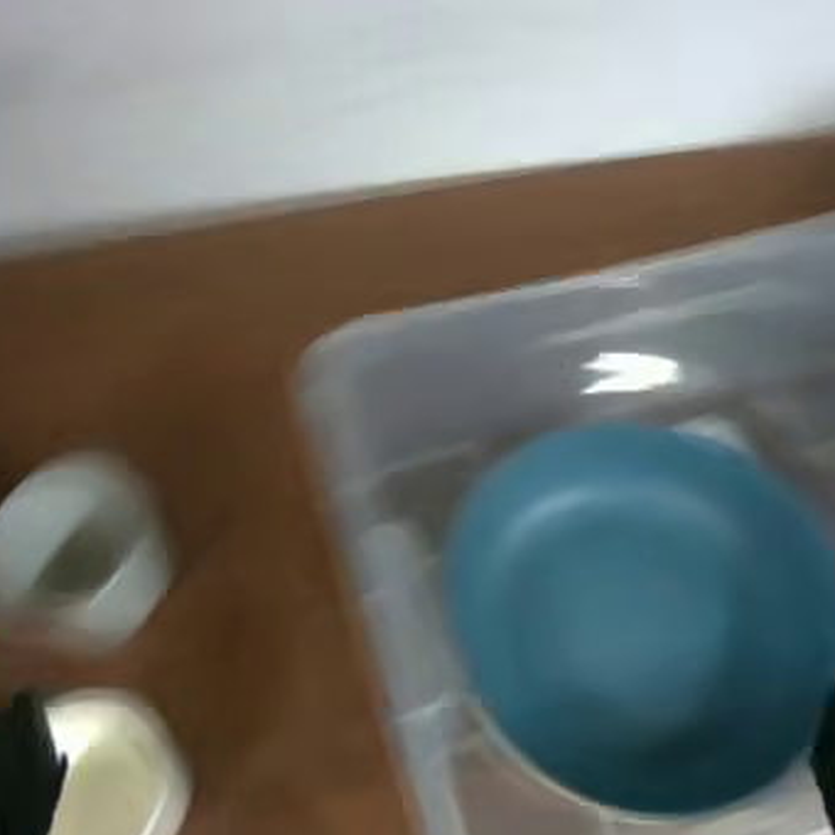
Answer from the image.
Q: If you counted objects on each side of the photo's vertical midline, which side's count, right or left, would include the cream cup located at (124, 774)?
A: Left.
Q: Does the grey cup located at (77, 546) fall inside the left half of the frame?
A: Yes.
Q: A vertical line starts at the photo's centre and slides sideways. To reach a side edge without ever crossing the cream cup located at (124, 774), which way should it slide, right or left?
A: Right.
